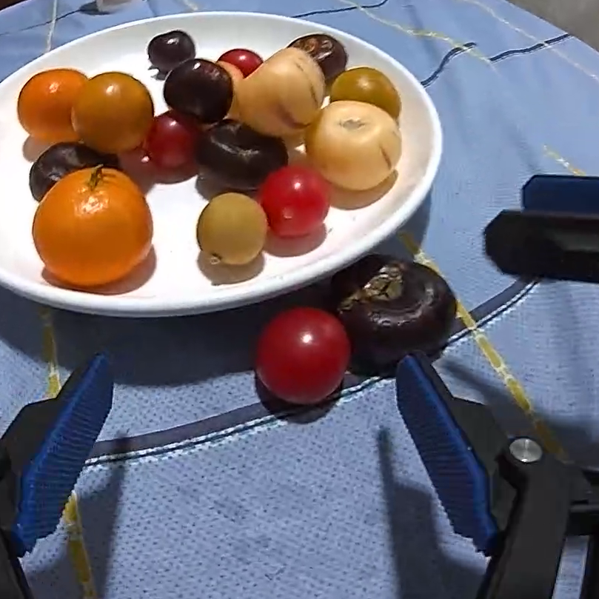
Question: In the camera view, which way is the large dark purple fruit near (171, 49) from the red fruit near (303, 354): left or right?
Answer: left

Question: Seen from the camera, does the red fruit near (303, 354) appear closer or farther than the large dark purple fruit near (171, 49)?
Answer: closer

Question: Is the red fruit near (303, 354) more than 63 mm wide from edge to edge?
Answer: no

